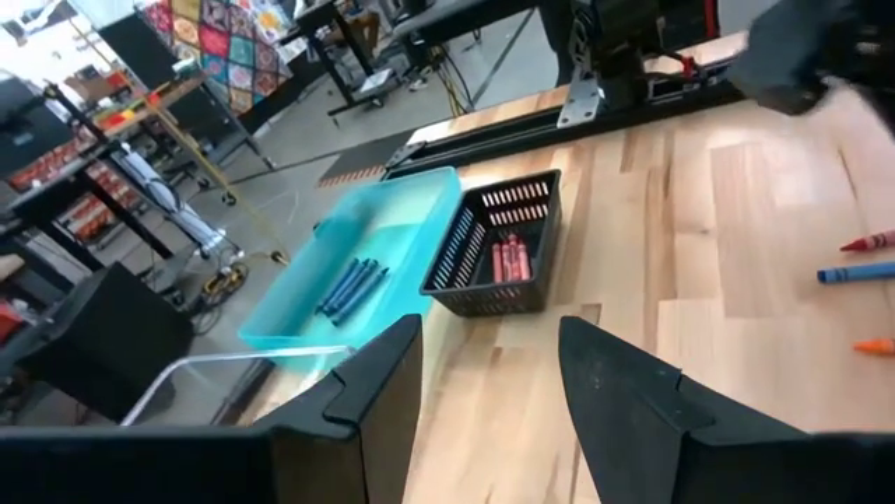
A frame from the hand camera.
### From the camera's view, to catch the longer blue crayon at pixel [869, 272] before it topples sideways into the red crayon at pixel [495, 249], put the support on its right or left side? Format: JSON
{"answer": "left"}

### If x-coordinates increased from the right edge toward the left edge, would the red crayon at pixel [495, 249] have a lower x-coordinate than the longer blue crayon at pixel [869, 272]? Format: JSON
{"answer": "no"}

